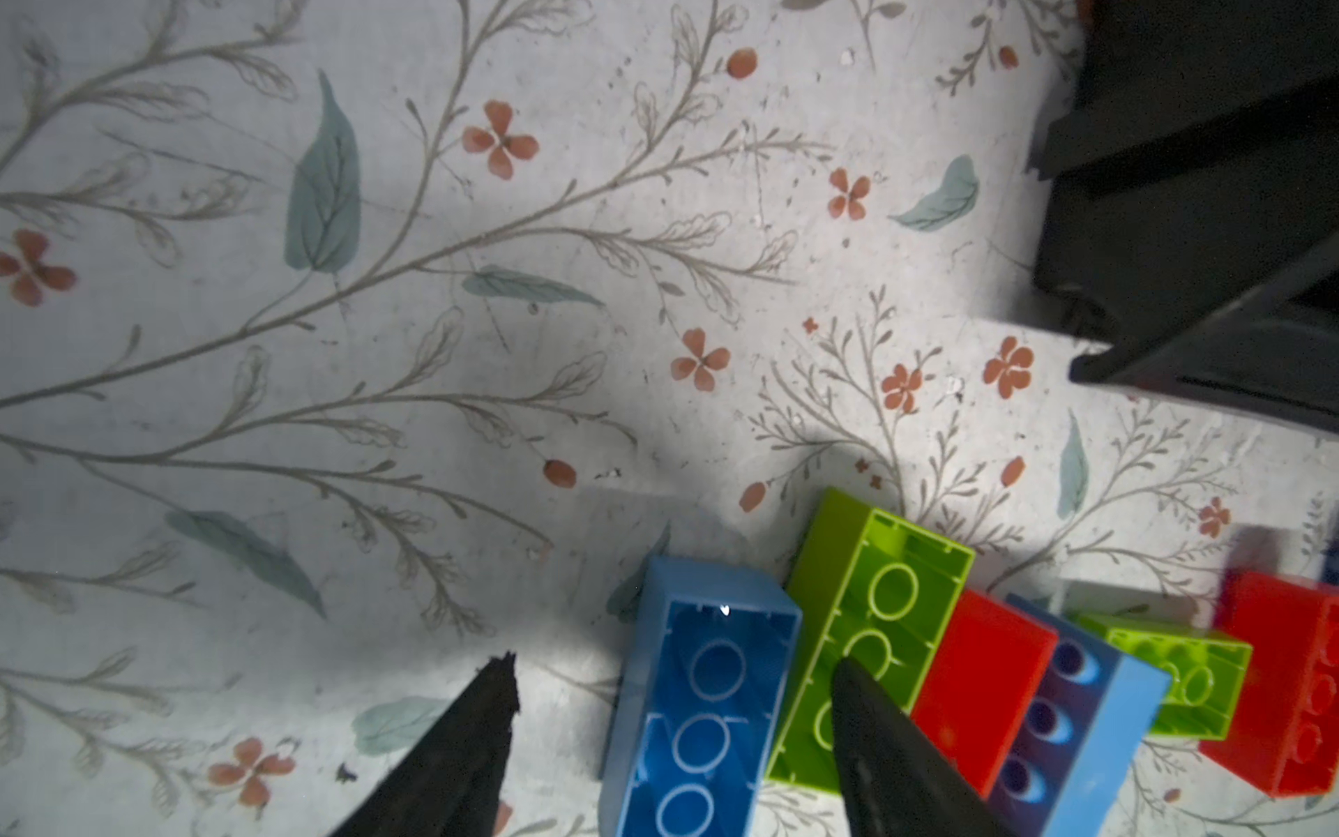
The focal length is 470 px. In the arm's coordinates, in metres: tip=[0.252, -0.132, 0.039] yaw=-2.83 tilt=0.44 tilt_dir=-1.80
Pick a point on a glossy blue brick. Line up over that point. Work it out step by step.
Glossy blue brick: pixel (703, 724)
Where the gripper would land: (661, 664)
Offset right in the image ≈ 0.009 m
Offset up in the image ≈ -0.014 m
Image right, in the arm's axes = (cos(yaw), sin(yaw)) = (cos(-2.83), sin(-2.83)) = (-0.952, -0.307)
Image up, in the arm's axes = (-sin(yaw), cos(yaw)) = (0.307, -0.952)
Move = offset right × image right + offset up × image up = 0.009 × (-0.952, -0.307) + (-0.014) × (0.307, -0.952) = (-0.013, 0.011) m
Goal = tip + move = (0.252, -0.132) + (-0.013, 0.011) = (0.239, -0.121) m
Distance to move = √((-0.013)² + 0.011²) = 0.017 m
Lined up already (within 0.02 m)? 0.017 < 0.02, so yes
